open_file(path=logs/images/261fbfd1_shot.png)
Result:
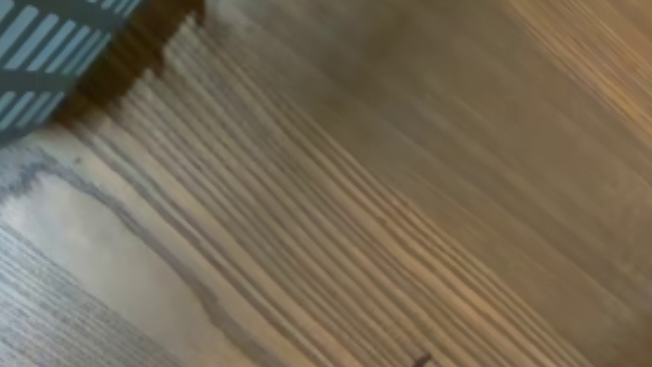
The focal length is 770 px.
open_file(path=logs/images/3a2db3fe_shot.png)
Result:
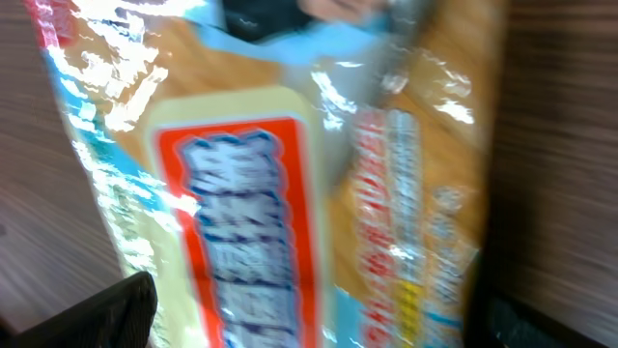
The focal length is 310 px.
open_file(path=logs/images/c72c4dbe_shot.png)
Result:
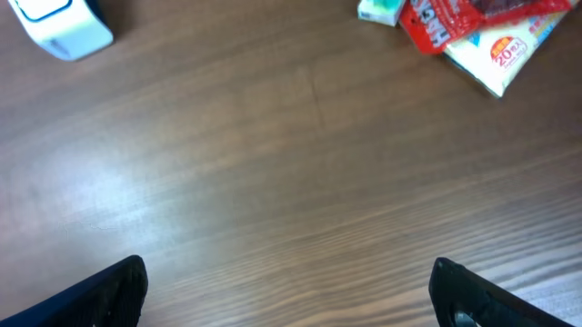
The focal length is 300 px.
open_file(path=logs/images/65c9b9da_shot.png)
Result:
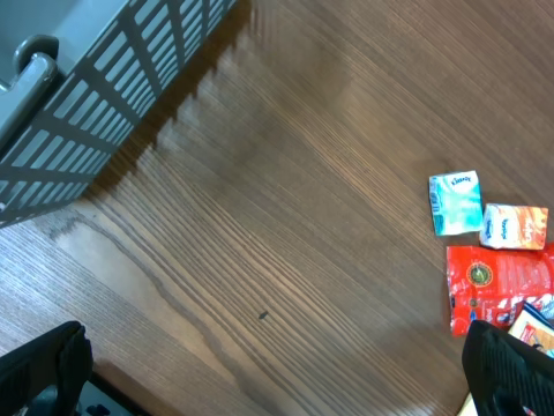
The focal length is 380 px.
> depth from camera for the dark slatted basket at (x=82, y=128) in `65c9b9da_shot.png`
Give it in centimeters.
approx. 25.7 cm
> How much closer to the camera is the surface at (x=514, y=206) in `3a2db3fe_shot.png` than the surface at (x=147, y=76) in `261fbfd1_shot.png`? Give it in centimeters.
36.1 cm
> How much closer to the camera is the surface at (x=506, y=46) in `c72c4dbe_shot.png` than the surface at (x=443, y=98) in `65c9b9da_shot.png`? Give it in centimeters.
10.8 cm
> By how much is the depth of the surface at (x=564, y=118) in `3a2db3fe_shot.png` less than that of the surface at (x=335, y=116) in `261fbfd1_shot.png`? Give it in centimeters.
36.7 cm
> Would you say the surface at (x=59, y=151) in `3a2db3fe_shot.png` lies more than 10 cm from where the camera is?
yes
